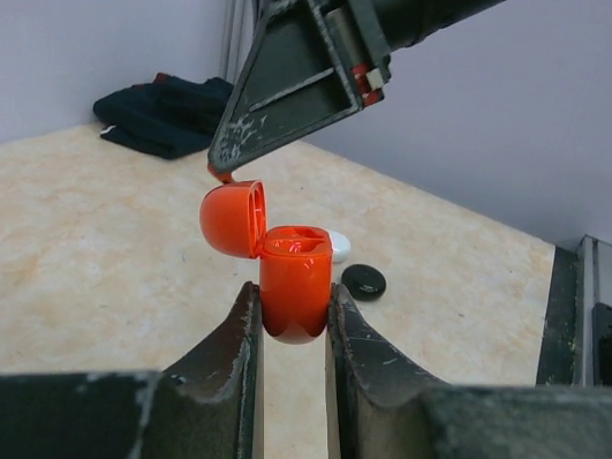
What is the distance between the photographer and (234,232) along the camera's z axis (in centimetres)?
11.9

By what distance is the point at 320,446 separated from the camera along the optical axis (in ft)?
1.068

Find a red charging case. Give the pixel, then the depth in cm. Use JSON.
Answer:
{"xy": [296, 283], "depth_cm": 11.8}

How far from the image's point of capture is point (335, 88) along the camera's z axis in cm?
22.9

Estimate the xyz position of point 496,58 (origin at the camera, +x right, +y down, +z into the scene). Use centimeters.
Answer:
(29.2, -26.3, 69.8)

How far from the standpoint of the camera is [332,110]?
0.232 metres

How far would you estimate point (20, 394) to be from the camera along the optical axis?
33 millimetres

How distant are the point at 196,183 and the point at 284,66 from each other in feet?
1.360

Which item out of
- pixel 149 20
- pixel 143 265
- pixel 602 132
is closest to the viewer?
pixel 143 265

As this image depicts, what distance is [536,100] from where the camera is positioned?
693mm

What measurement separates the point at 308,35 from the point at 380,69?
4.1 centimetres

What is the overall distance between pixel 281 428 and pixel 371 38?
27.0 centimetres

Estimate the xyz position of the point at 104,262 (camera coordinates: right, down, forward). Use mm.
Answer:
(-201, 33, 443)

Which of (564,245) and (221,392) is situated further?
(564,245)

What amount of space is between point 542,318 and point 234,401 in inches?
21.13

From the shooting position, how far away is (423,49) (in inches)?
29.15

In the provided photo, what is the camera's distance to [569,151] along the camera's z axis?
697 mm

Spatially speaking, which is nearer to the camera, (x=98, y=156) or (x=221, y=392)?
(x=221, y=392)
